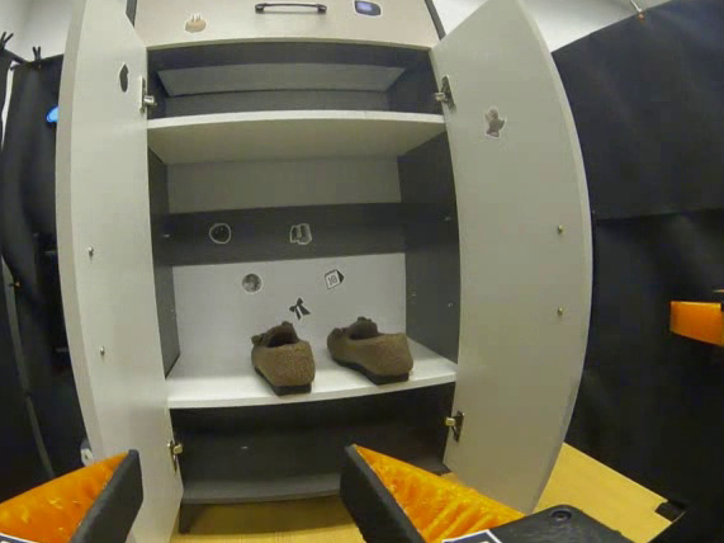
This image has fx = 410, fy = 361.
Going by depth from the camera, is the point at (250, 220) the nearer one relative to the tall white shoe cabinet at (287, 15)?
no
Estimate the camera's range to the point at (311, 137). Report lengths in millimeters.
660 millimeters
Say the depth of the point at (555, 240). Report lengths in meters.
0.437 meters
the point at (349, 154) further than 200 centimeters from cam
no
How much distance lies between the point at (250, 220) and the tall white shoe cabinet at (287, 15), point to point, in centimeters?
46.2 centimeters
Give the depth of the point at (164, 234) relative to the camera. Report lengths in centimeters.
67.9 centimeters
